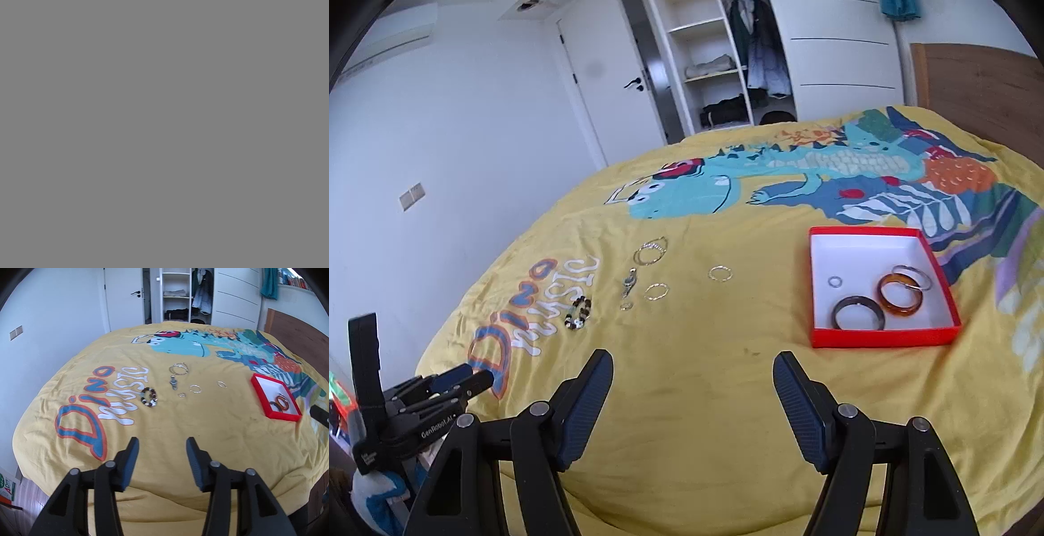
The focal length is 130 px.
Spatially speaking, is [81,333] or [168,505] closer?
[168,505]

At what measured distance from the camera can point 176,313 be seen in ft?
4.528

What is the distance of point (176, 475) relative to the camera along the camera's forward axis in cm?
21.2

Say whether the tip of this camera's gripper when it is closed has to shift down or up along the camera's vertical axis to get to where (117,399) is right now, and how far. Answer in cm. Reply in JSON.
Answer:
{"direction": "up", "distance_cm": 5.7}

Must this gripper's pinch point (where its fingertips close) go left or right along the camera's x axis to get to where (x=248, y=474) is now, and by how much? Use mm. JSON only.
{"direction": "right", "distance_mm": 55}

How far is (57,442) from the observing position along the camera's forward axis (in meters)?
0.245

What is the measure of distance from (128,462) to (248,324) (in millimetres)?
2019

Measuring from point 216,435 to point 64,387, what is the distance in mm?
590

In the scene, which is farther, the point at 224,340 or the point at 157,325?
the point at 157,325

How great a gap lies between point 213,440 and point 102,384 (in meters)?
0.385

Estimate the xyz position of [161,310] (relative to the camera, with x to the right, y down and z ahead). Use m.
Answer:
(-0.024, -1.186, 1.237)

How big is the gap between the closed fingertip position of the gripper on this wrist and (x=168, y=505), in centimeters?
13.5

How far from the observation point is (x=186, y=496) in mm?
183

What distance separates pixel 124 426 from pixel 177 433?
4.90 inches

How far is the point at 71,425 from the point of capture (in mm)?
280

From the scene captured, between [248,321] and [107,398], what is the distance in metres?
1.948

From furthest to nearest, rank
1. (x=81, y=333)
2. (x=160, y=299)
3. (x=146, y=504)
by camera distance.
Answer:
(x=81, y=333) > (x=160, y=299) > (x=146, y=504)

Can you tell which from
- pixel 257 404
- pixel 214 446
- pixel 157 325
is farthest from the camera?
pixel 157 325

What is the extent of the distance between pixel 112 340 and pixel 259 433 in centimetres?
100.4

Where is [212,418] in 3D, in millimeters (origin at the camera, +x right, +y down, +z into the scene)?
(128, 28, 309)

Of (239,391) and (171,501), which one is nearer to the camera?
(171,501)

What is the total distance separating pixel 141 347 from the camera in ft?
2.041

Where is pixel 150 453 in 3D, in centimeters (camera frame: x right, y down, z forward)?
(-2.4, 9.3, 24.3)

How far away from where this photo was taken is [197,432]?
281 millimetres

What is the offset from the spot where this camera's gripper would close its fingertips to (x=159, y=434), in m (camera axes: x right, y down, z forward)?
(-0.007, 0.025, 0.147)

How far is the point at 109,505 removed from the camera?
42 millimetres

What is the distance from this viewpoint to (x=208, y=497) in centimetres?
17.8
